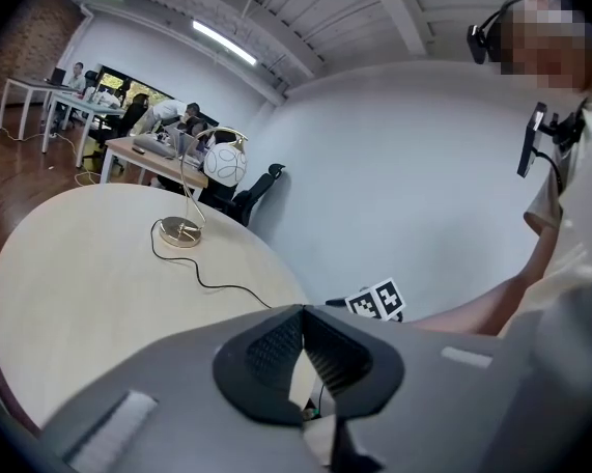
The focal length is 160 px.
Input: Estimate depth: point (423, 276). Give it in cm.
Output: I'd say 60.8 cm.
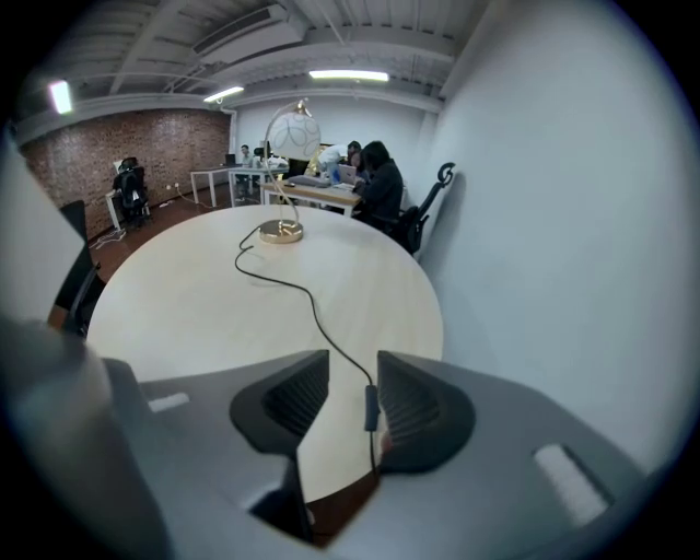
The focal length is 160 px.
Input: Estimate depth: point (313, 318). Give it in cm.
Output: I'd say 28.8 cm.
